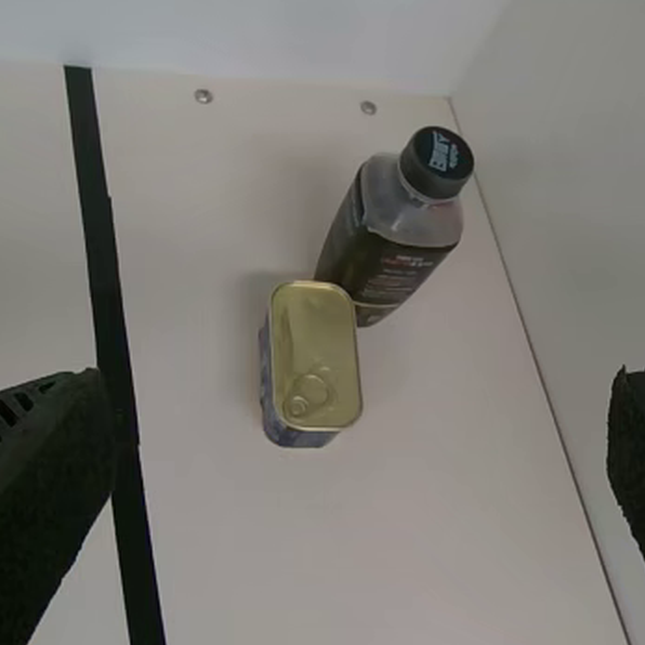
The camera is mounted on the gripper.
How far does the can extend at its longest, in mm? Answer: around 106 mm
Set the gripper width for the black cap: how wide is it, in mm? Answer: around 38 mm
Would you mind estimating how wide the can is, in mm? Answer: around 60 mm
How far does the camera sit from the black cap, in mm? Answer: around 407 mm
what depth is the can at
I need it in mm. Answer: around 446 mm
